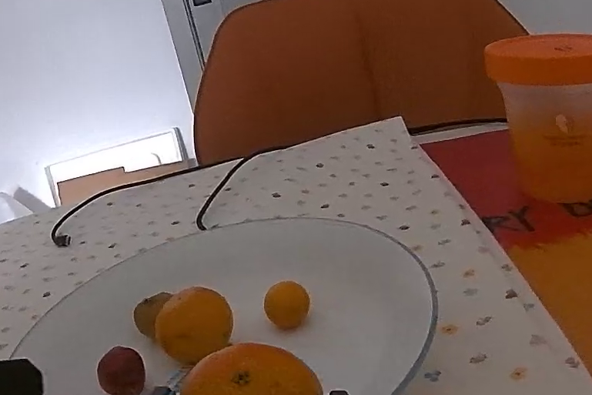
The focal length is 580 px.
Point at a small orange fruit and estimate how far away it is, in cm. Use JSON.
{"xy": [285, 302], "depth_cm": 28.9}
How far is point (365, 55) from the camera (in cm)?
74.3
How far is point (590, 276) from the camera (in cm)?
28.3
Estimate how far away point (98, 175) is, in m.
1.795
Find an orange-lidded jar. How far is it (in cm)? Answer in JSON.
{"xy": [555, 80], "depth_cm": 31.7}
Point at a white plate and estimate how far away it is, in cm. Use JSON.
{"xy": [367, 333], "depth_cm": 26.2}
